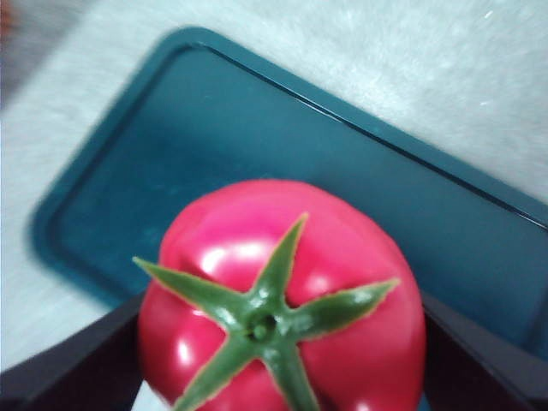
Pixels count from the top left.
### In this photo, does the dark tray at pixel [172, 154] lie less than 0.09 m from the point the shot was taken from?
No.

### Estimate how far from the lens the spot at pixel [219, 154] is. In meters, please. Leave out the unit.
0.218

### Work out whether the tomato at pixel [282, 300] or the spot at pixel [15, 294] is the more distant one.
spot at pixel [15, 294]

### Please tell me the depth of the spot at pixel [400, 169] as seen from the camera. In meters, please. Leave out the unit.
0.213

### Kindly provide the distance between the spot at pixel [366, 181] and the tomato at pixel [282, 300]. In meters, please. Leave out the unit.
0.135

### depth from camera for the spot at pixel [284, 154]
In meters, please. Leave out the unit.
0.217

